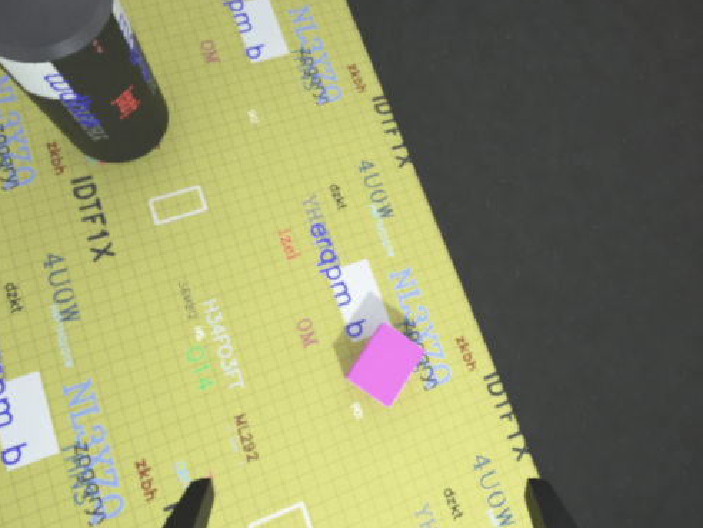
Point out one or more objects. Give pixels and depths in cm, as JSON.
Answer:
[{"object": "block", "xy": [385, 364], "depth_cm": 31.9}, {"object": "can", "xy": [65, 45], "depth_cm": 22.9}]

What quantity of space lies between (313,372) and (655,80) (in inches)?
63.75

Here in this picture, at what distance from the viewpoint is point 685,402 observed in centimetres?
130.8

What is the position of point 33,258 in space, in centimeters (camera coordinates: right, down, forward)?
(-19.9, -0.4, 32.5)

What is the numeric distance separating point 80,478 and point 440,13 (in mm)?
1498

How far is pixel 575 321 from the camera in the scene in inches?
51.95

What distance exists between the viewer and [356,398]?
1.083 ft

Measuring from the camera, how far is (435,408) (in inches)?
13.16

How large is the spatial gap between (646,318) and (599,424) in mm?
311

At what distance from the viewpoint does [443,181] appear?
135.9cm

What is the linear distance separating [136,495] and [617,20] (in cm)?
177.7

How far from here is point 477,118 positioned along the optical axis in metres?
1.410

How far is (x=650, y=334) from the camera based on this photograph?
4.384 ft

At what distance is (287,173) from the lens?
35.6 centimetres

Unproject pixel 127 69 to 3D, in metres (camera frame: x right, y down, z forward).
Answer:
(-0.117, -0.102, 0.270)
